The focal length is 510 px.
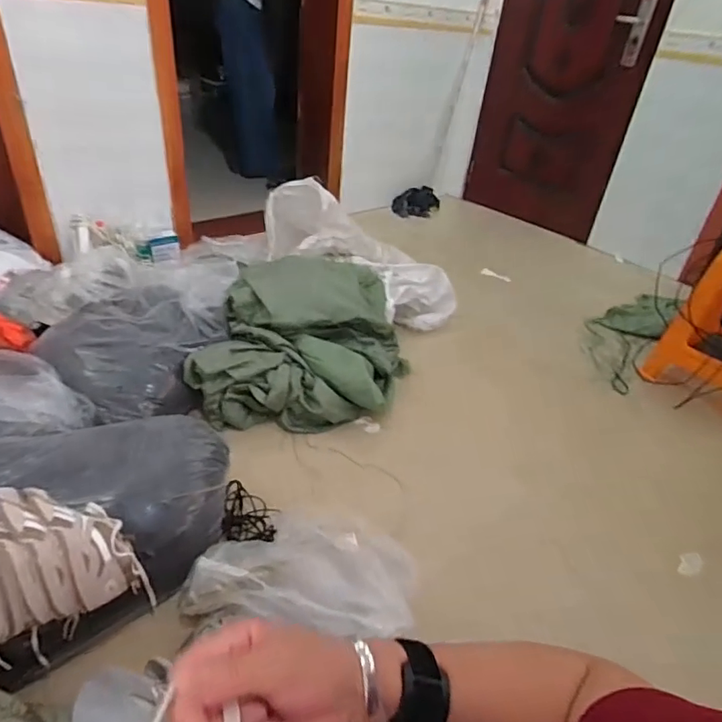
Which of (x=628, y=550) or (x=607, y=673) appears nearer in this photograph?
(x=607, y=673)

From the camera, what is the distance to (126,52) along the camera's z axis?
5.624ft

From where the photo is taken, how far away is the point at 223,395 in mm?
1296

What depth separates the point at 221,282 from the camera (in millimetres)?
1448

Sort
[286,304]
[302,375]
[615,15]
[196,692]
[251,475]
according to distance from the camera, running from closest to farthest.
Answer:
[196,692] < [251,475] < [302,375] < [286,304] < [615,15]

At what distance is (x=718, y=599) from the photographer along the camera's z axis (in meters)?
1.105

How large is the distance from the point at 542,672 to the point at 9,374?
1234 mm

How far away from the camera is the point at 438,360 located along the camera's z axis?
1.751m

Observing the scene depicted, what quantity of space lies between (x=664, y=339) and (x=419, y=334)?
2.673ft

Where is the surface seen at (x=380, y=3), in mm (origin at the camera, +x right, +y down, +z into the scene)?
(89, -1601, 2286)

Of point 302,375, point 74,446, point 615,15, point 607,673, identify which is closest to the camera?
point 607,673

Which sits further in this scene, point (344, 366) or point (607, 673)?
point (344, 366)

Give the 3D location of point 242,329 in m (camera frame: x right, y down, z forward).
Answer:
(-0.327, -0.088, 1.406)

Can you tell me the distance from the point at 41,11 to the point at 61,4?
65 millimetres

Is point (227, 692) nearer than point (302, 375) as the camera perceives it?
Yes

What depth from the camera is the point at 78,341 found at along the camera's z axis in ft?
4.124

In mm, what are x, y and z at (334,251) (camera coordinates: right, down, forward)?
(-93, -383, 1792)

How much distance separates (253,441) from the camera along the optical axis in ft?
4.189

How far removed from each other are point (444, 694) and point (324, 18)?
2407 mm

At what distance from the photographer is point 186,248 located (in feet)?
7.023

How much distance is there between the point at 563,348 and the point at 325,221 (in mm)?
970

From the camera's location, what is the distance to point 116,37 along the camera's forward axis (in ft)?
5.527

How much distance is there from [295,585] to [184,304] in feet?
2.552
